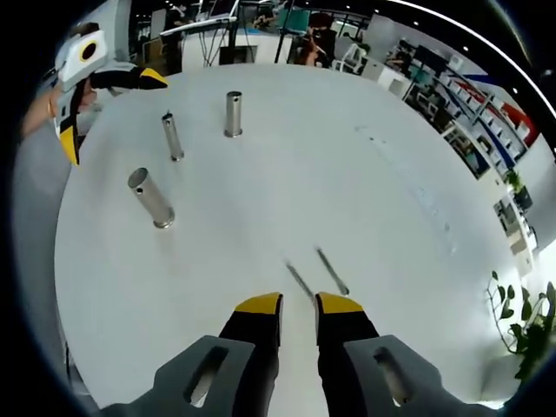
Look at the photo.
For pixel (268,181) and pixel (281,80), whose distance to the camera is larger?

Pixel (281,80)

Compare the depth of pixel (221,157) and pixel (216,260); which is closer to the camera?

Pixel (216,260)

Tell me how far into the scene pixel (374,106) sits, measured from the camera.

About 0.438 meters

